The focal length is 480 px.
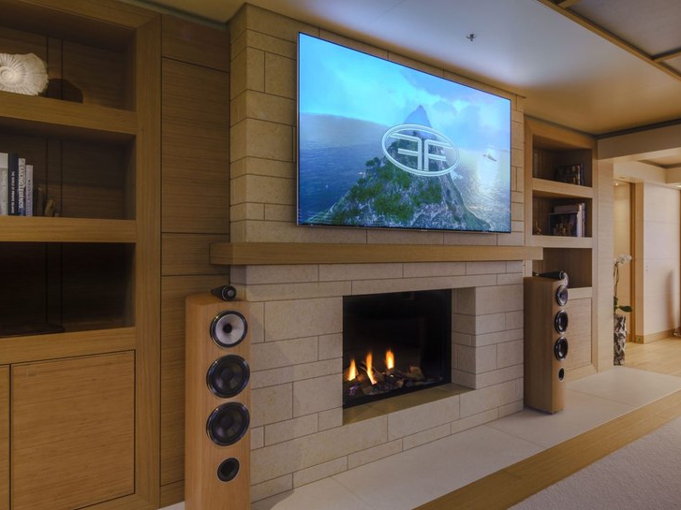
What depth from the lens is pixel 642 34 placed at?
8.33 ft

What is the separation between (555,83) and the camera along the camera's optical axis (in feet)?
11.0

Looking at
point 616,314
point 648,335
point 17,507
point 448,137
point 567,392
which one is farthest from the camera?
point 648,335

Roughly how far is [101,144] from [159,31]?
25.4 inches

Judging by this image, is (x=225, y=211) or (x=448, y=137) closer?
(x=225, y=211)

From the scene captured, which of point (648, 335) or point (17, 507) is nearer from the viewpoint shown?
point (17, 507)

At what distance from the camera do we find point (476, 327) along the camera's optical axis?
3332 mm

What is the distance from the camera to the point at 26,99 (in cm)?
219

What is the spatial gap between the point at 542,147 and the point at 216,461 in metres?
4.02

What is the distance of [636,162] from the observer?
567 cm

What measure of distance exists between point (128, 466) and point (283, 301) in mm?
1050

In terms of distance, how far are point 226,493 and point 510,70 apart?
3.01 meters

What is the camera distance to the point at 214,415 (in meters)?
2.17

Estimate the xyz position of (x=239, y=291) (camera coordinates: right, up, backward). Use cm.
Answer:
(-51, -19, -255)

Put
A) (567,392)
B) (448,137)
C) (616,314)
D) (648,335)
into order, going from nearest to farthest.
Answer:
(448,137) < (567,392) < (616,314) < (648,335)

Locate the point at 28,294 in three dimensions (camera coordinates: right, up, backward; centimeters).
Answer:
(-147, -19, -246)

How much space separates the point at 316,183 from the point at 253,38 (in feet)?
2.56

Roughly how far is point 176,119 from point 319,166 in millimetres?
744

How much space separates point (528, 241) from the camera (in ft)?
13.2

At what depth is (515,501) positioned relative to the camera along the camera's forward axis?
2328 mm

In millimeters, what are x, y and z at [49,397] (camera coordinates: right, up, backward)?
(-1264, -624, -2262)

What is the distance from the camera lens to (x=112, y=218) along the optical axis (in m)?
2.66

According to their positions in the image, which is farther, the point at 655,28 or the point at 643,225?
the point at 643,225
